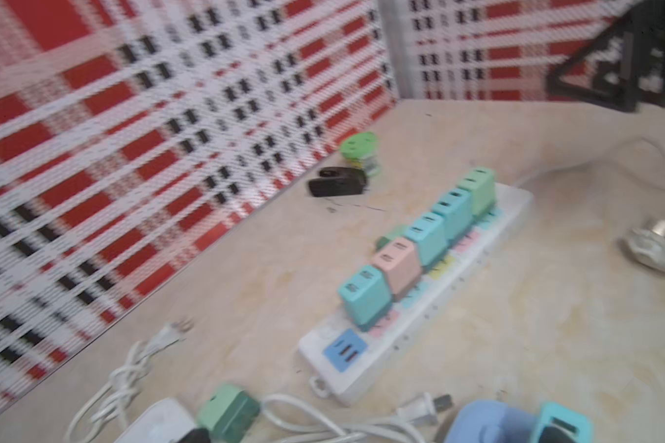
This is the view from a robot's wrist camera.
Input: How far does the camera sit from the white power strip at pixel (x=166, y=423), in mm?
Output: Roughly 311 millimetres.
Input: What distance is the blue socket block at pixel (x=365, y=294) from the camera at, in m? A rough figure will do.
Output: 0.29 metres from the camera.
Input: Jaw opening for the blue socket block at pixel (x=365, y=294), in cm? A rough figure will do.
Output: I'd put it at 4 centimetres.
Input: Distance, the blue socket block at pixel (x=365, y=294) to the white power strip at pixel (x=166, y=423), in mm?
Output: Approximately 222 millimetres.
